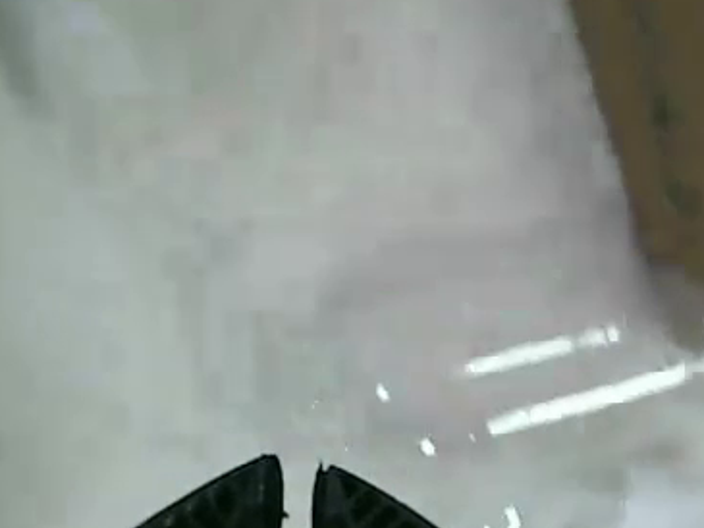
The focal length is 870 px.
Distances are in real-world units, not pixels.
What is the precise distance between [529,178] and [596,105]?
28 millimetres

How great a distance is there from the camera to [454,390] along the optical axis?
0.799 feet

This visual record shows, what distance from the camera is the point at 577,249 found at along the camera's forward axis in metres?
0.25

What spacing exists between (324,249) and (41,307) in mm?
72

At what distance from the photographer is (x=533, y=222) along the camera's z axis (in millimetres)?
248

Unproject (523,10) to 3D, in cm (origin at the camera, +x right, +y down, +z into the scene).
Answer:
(4.6, -6.7, 24.2)

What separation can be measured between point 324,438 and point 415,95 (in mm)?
94

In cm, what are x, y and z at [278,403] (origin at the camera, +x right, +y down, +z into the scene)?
(-1.9, 3.7, 22.7)

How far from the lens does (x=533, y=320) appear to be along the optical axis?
0.821 feet

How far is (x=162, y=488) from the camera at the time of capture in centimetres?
21.9

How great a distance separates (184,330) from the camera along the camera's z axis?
218 millimetres

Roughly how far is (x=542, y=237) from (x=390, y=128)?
2.16 inches

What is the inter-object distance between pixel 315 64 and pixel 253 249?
0.05 metres

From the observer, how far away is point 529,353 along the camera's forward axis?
25.1 cm

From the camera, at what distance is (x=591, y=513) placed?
262mm

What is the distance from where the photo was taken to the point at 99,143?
20.9cm

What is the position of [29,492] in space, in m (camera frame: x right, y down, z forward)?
(-0.079, 0.056, 0.209)

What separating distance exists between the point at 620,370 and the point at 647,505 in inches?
1.78
